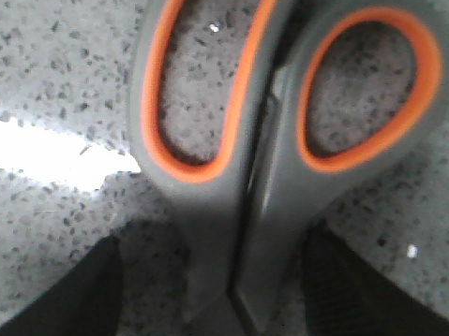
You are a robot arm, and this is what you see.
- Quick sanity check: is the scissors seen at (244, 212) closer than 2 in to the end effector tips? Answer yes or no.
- yes
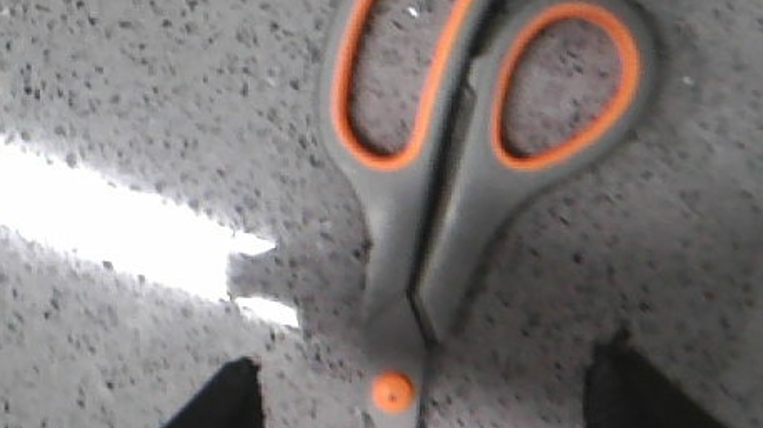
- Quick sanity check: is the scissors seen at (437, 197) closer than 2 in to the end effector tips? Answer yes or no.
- no
